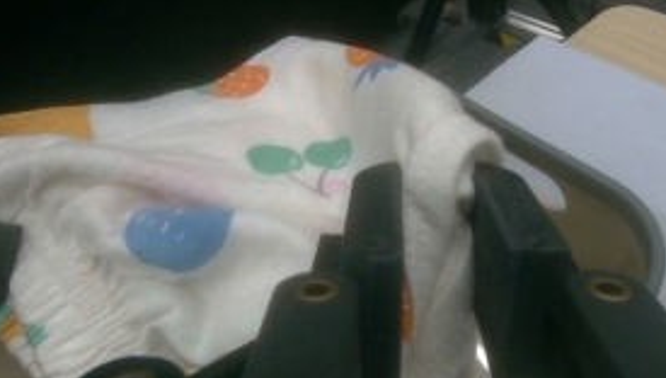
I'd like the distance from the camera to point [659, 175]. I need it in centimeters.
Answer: around 28.4 centimeters
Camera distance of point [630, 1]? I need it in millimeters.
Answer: around 1381 millimeters
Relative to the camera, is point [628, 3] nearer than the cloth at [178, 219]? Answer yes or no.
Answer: no
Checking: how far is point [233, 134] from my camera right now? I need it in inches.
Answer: around 6.0 inches
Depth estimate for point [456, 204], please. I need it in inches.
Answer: around 3.4 inches
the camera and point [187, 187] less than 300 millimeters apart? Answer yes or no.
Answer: yes
